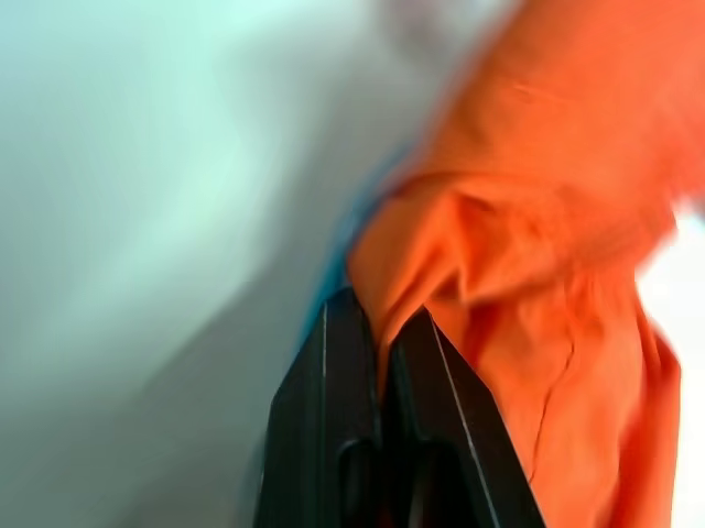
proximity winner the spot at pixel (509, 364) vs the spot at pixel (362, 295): spot at pixel (362, 295)
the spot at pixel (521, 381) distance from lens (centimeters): 10.7
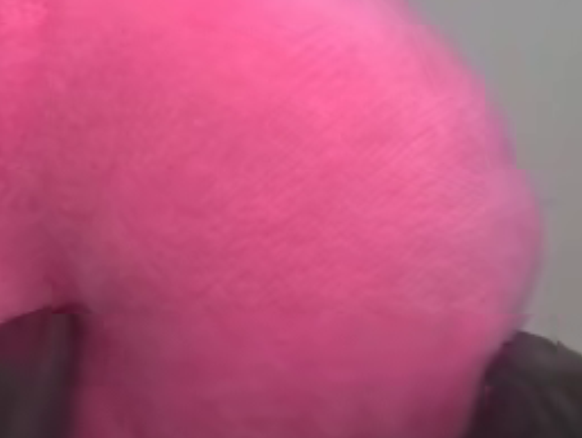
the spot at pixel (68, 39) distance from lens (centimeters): 8.9
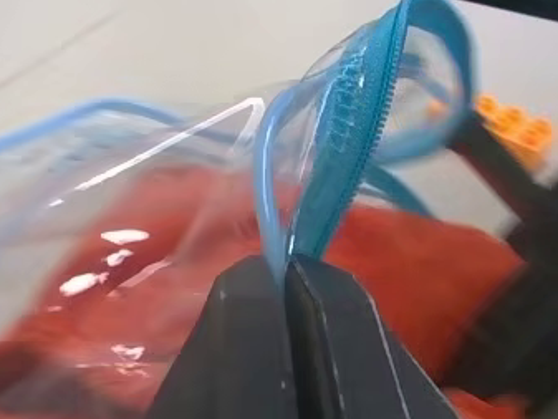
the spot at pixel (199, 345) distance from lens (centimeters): 7.0
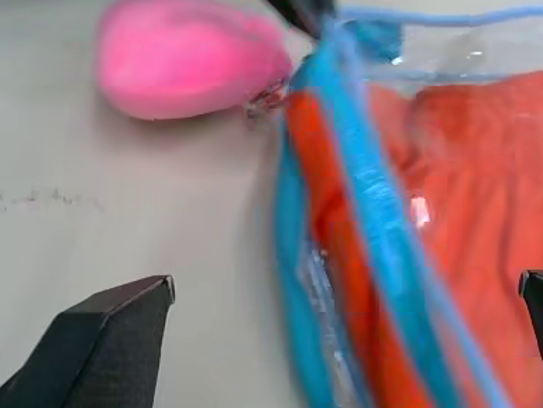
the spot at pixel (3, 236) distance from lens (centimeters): 26.1
